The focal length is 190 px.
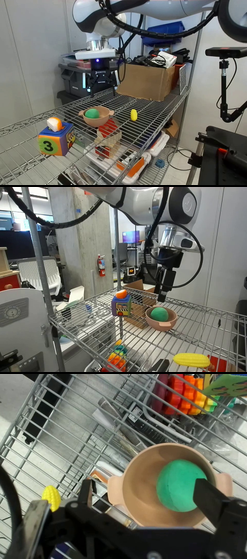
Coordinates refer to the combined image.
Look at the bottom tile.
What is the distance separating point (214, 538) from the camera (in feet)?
0.28

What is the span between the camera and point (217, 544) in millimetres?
79

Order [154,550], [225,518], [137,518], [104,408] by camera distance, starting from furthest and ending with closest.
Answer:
[104,408] > [137,518] > [225,518] > [154,550]

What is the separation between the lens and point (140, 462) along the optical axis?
278mm

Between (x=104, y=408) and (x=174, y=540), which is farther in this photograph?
(x=104, y=408)

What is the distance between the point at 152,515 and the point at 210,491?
152 mm

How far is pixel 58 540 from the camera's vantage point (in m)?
0.11

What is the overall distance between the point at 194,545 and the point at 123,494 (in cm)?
19.0

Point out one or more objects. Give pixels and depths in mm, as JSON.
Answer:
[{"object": "ball", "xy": [177, 485], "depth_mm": 268}]

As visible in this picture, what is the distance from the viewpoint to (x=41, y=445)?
3.394 ft

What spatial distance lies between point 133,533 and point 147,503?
21.4 centimetres

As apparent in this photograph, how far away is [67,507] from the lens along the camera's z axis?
113mm

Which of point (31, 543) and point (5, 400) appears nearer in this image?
point (31, 543)

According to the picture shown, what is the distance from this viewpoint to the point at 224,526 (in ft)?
0.31

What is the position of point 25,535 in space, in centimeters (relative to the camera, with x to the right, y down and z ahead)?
(-4.7, 3.3, 8.7)

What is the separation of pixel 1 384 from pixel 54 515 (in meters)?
1.21

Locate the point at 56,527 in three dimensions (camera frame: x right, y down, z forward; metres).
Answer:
(-0.039, 0.035, 0.107)

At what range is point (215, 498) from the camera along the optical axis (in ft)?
0.44
